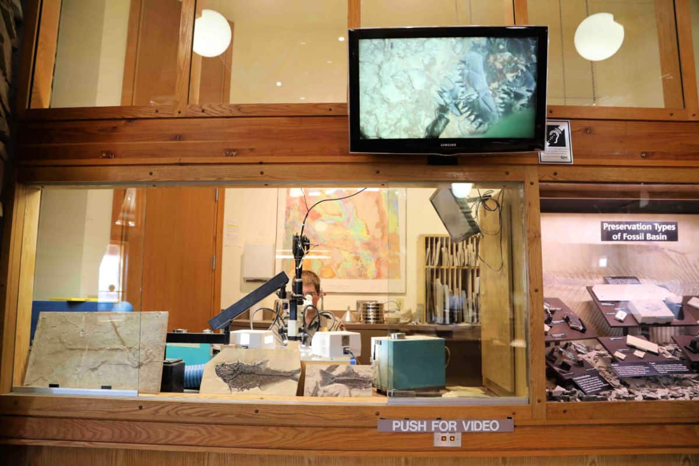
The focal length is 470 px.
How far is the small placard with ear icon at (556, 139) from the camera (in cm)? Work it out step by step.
Edge pixels: (555, 120), (555, 163)
Actual size ≈ 21.5 cm
Apparent size = 163 - 120 = 43 px
Distance from the camera = focal length * actual size / apparent size = 470 * 21.5 / 43 = 235.0 cm
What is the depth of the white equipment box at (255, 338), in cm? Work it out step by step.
Edge pixels: (230, 338), (277, 338)
Actual size ≈ 26.1 cm
Apparent size = 277 - 230 = 47 px
Distance from the camera = focal length * actual size / apparent size = 470 * 26.1 / 47 = 261.0 cm
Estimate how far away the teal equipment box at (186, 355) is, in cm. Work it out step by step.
Edge pixels: (165, 353), (212, 355)
Actual size ≈ 29.5 cm
Apparent size = sqrt((212 - 165)^2 + (355 - 353)^2) = 47 px
Distance from the camera = focal length * actual size / apparent size = 470 * 29.5 / 47 = 295.0 cm
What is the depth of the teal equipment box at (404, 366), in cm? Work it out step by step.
Edge pixels: (370, 362), (446, 362)
Actual size ≈ 37.0 cm
Apparent size = 446 - 370 = 76 px
Distance from the camera = focal length * actual size / apparent size = 470 * 37.0 / 76 = 228.8 cm
